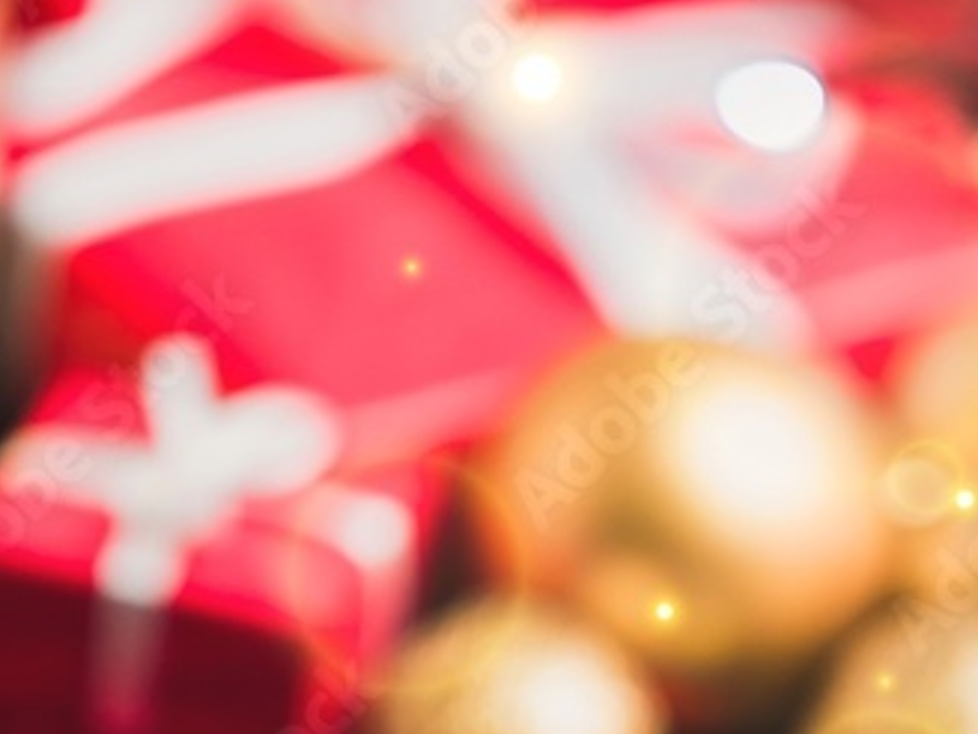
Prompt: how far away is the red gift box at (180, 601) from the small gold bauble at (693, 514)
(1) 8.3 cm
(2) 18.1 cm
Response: (1)

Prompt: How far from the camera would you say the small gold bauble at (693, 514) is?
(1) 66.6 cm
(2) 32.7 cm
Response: (1)

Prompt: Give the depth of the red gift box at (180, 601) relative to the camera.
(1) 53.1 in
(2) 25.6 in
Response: (2)

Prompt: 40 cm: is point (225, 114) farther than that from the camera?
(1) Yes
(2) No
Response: (1)

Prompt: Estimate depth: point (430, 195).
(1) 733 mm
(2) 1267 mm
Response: (1)

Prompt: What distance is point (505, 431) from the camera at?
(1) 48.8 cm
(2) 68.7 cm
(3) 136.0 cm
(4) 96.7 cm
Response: (2)

